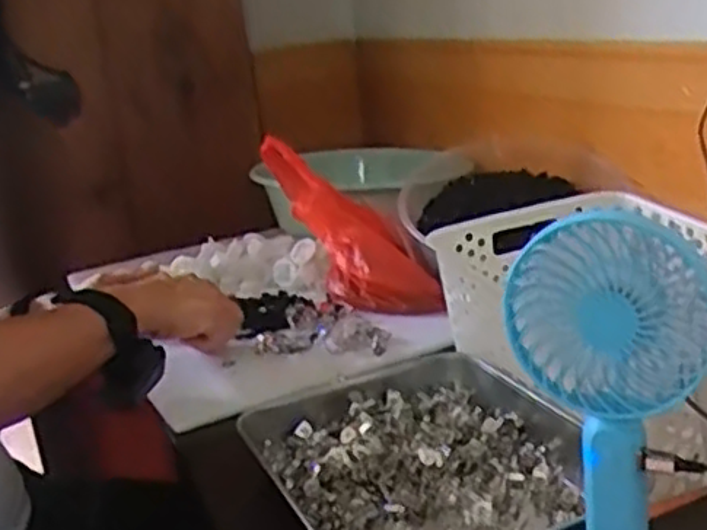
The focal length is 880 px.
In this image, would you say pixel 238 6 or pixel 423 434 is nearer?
pixel 423 434

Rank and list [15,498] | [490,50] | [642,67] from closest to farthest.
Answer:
[15,498] < [642,67] < [490,50]

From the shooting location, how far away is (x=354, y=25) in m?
1.61

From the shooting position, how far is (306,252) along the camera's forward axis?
101.4 cm

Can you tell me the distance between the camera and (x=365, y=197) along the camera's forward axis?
1010mm

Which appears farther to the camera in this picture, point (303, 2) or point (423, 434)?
point (303, 2)

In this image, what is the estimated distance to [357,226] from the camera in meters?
0.97

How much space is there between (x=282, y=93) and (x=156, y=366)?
0.66 m

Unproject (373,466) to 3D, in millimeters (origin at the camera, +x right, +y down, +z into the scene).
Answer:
(14, 138, 603)

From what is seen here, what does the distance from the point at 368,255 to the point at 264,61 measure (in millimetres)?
515

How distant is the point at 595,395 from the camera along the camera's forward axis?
431 mm

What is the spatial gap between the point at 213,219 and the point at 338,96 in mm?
292

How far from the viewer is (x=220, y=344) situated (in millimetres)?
838

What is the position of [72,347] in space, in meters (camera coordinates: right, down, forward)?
(-0.210, 0.061, 0.667)

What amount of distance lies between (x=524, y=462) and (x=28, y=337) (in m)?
0.36

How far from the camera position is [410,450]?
614 mm

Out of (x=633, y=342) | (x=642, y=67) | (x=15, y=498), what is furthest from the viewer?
(x=642, y=67)

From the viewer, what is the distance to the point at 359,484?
0.59 m

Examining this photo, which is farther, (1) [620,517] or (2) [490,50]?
(2) [490,50]

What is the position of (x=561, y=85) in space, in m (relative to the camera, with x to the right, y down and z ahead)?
(0.243, -0.210, 1.014)

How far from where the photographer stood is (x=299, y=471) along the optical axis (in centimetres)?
61.4

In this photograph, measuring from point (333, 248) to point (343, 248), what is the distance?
25 mm

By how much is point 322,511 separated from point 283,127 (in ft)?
2.88
